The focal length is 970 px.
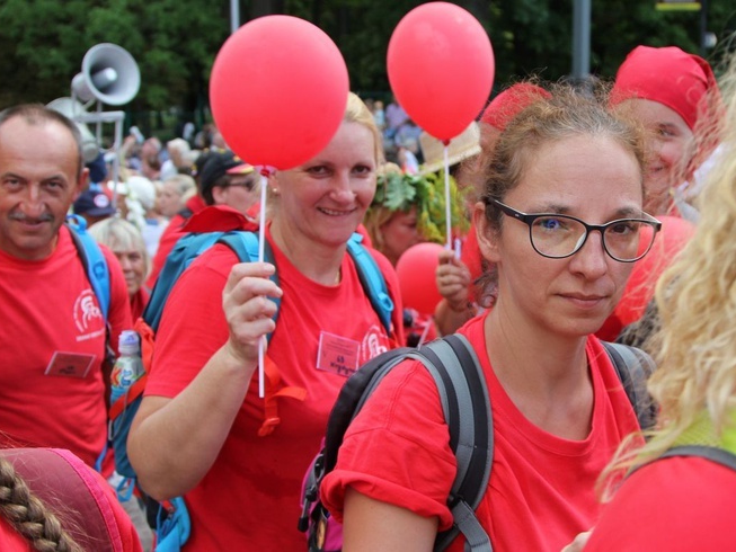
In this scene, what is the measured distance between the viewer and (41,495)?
179cm

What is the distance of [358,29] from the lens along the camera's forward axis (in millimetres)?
31920

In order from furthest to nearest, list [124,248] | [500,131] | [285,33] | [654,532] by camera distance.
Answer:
[124,248] → [285,33] → [500,131] → [654,532]

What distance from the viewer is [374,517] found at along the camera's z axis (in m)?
1.82

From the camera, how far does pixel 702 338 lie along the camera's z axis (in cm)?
118

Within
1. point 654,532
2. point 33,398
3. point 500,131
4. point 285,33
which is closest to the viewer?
point 654,532

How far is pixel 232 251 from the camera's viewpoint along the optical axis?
2.84 m

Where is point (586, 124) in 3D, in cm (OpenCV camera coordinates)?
(47, -33, 212)

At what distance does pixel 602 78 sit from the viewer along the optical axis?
2.59 m

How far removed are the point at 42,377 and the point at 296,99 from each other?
201cm

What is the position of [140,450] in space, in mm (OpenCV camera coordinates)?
(-624, 477, 2656)

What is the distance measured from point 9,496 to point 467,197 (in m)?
1.35

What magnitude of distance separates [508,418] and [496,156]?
2.00ft

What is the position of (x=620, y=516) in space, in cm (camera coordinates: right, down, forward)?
(29, 28, 114)

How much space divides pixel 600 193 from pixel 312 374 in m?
1.16

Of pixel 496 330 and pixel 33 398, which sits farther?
pixel 33 398

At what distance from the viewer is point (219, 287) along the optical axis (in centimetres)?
272

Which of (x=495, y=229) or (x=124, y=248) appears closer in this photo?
(x=495, y=229)

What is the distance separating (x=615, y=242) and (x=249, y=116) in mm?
1152

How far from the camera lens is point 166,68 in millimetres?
31421

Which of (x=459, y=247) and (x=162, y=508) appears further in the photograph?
(x=459, y=247)

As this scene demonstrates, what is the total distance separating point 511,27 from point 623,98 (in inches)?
893

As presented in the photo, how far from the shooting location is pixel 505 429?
1.93 meters
